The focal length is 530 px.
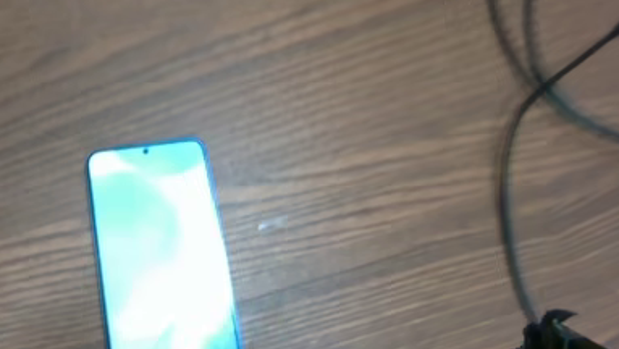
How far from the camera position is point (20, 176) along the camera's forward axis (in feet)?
0.991

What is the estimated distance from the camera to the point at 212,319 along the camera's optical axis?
0.310m

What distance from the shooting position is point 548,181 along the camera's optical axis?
0.411 m

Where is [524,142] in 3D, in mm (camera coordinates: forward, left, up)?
(414, -157, 23)

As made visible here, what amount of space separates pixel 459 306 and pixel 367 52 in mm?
189

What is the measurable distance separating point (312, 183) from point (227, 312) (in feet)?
0.334

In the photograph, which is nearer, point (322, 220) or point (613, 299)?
point (322, 220)

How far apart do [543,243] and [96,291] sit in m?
0.305

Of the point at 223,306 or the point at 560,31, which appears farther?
the point at 560,31

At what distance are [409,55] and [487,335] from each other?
0.668 feet

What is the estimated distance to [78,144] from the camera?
0.318 m

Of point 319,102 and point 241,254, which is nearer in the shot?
point 241,254

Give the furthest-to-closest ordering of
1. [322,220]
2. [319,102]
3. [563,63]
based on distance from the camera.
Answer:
[563,63] > [319,102] > [322,220]

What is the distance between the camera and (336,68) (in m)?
0.386

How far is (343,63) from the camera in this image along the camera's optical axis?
38.9cm

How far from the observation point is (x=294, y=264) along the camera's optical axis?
0.337 m

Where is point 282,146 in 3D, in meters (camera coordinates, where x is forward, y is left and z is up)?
(0.357, 0.020, 0.019)

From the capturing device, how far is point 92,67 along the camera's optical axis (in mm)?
334

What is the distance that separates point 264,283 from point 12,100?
199 mm

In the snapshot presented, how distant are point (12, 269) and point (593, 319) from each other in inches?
15.08

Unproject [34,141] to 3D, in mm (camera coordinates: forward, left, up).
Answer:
(310, 173, 21)

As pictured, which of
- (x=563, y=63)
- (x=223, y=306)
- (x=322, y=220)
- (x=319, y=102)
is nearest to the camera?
(x=223, y=306)

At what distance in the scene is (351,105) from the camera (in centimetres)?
38.1
